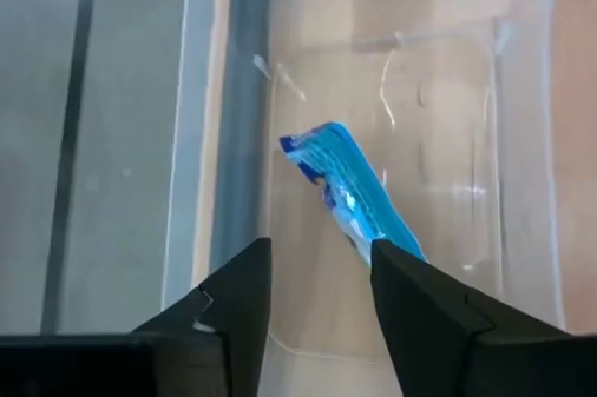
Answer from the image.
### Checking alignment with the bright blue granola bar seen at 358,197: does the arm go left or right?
right

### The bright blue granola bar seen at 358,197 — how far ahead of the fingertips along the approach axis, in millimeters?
65

